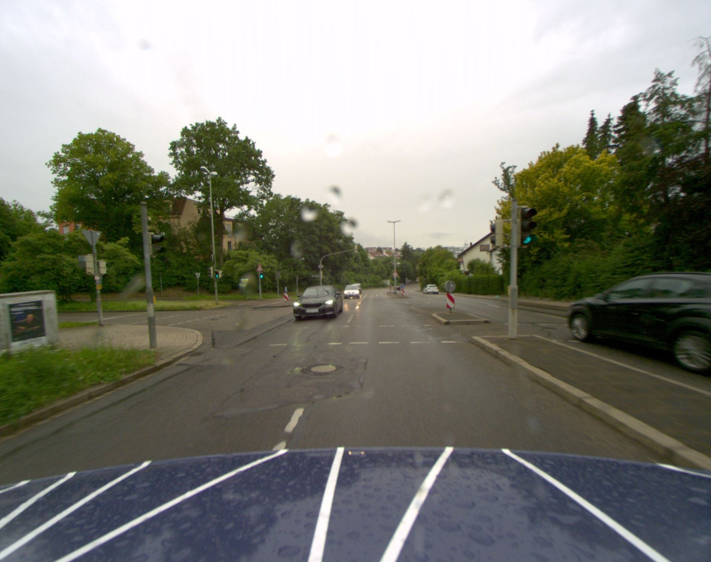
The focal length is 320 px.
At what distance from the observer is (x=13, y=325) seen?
5187mm

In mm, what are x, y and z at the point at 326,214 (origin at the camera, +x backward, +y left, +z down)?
(-58953, 5443, -12228)

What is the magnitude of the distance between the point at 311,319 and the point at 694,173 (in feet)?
49.4

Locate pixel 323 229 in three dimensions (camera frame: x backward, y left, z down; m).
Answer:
(-57.40, 5.91, -9.05)

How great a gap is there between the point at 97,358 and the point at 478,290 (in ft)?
125

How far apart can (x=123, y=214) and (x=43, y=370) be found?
38.1 meters

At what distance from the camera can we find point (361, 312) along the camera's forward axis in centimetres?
1742

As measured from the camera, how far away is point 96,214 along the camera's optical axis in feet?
114

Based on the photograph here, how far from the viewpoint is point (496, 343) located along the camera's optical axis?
24.6 ft

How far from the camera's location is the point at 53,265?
2155 cm

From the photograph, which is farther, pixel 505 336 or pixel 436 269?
pixel 436 269

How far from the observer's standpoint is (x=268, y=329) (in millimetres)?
12212

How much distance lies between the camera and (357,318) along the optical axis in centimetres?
1392

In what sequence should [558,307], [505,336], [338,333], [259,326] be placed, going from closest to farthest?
1. [505,336]
2. [338,333]
3. [259,326]
4. [558,307]

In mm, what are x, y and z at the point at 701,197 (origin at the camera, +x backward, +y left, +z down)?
(-13062, -13287, -3202)

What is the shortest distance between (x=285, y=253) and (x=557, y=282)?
40663mm

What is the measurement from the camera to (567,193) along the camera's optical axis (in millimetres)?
21655

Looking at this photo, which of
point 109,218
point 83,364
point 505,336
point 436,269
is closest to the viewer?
point 83,364

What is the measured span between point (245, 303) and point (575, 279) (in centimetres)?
2477

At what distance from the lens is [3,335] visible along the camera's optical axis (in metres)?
5.03

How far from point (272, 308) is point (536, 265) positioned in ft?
67.6

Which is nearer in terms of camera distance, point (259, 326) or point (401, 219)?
point (259, 326)

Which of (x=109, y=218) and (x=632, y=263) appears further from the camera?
(x=109, y=218)
